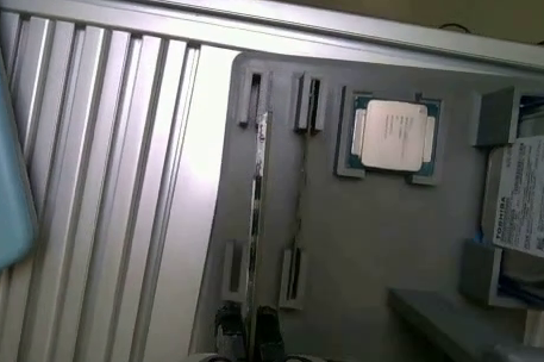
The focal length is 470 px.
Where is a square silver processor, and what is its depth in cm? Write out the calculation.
Location: (394, 132)
Edge pixels: (354, 131), (433, 139)
Size in the image = √((433 − 354)² + (139 − 131)²) = 79 px
Real size ≈ 4.9 cm
Distance = focal length × real size / size in the image = 470 × 4.9 / 79 = 29.2 cm
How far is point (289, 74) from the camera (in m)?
0.303
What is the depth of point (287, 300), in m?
0.284
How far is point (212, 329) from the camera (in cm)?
31.3
